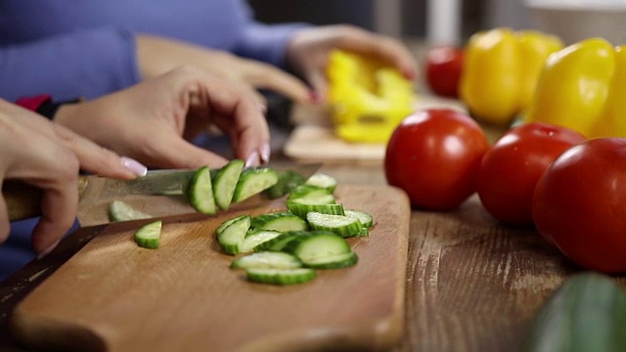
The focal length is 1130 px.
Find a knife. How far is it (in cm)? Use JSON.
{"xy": [131, 193], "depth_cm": 74.1}
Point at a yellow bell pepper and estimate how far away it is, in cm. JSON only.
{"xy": [503, 71], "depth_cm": 108.4}
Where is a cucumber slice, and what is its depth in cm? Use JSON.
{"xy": [267, 261], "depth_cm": 66.8}
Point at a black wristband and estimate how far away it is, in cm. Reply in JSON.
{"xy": [54, 107], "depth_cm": 81.7}
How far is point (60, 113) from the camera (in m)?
0.81
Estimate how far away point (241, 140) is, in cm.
83.2
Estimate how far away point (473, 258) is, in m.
0.72
